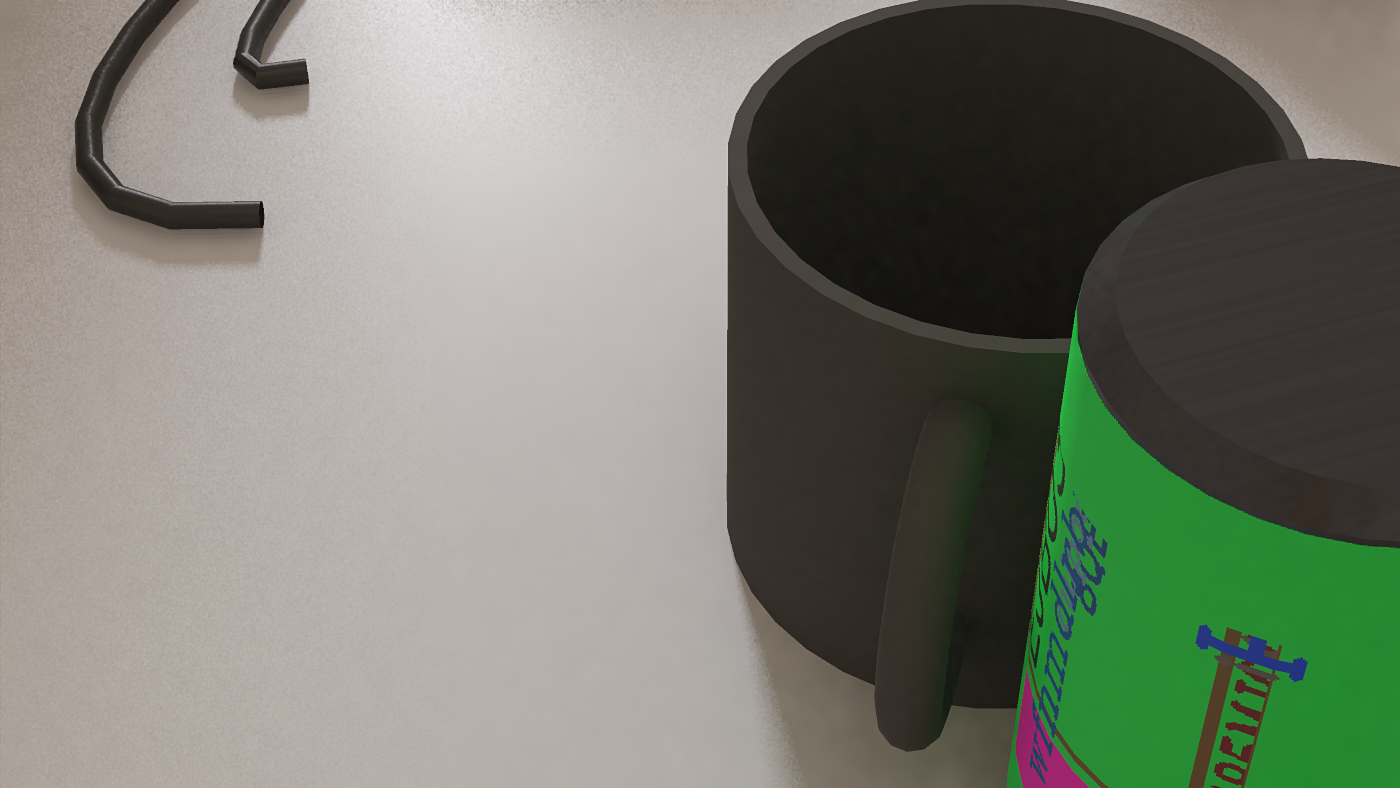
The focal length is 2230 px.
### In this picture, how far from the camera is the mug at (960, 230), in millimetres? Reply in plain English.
Measured from the camera, the mug at (960, 230) is 414 millimeters away.

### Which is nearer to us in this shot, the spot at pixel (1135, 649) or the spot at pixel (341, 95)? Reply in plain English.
Between the spot at pixel (1135, 649) and the spot at pixel (341, 95), the one more in the foreground is the spot at pixel (1135, 649).

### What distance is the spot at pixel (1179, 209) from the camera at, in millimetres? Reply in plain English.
Along the camera's viewing axis, the spot at pixel (1179, 209) is 274 millimeters out.

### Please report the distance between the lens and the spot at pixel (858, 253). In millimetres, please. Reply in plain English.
Looking through the camera, the spot at pixel (858, 253) is about 411 millimeters away.

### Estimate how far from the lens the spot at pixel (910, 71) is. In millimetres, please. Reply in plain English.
The camera sees the spot at pixel (910, 71) at a depth of 387 millimeters.

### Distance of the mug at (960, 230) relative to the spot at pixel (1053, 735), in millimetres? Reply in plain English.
The actual distance between the spot at pixel (1053, 735) and the mug at (960, 230) is close to 139 millimeters.

